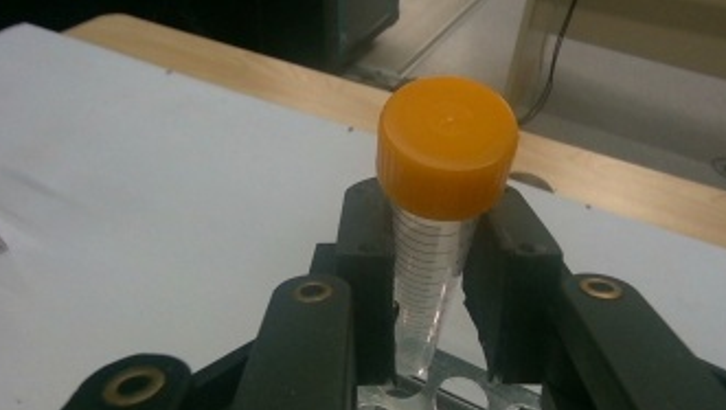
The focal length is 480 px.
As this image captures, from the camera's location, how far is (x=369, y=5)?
1808 millimetres

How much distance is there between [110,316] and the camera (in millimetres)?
276

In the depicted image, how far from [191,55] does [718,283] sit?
0.533m

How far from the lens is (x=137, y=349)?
0.261 meters

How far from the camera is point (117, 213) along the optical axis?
336mm

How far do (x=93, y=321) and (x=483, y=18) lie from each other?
2.400 metres

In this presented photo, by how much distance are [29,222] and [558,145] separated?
42.3 centimetres

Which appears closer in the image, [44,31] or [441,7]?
[44,31]

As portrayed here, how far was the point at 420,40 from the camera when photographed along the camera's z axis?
2.119m

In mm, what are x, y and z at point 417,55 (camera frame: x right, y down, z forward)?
(234, -625, 2015)

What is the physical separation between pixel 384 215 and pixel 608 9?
1.448 meters

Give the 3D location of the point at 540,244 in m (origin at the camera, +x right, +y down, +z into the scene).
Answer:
(0.030, 0.007, 0.077)

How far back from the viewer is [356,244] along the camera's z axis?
0.081 metres

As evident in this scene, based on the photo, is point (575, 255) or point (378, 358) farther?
point (575, 255)

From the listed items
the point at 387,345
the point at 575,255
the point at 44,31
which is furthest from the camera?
the point at 44,31

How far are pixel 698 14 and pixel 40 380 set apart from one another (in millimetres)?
1487

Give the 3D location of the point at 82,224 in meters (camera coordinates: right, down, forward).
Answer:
(-0.186, 0.013, 0.328)

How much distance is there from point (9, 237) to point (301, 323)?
332 mm

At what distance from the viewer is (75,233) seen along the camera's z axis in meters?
0.322

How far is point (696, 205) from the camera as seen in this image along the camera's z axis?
37.9 cm

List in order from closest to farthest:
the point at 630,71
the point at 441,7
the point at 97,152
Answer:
1. the point at 97,152
2. the point at 630,71
3. the point at 441,7

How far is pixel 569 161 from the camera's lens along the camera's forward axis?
0.420 meters

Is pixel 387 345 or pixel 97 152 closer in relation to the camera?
pixel 387 345
